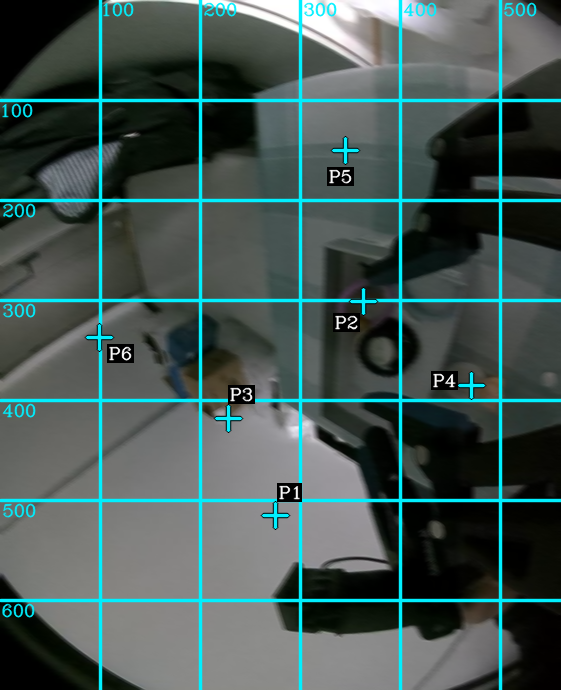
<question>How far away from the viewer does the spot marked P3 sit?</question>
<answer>About 114.4 cm.</answer>
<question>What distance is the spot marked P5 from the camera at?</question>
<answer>About 17.5 cm.</answer>
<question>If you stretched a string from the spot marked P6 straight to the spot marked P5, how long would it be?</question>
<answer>About 228.5 cm.</answer>
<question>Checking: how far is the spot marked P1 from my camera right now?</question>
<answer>About 86.2 cm.</answer>
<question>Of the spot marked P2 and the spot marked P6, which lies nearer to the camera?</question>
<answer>The spot marked P2.</answer>
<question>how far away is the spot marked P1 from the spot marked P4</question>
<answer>About 95.9 cm.</answer>
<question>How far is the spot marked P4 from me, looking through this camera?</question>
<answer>About 19.8 cm.</answer>
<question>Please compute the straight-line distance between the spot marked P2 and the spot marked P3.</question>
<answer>About 107.2 cm.</answer>
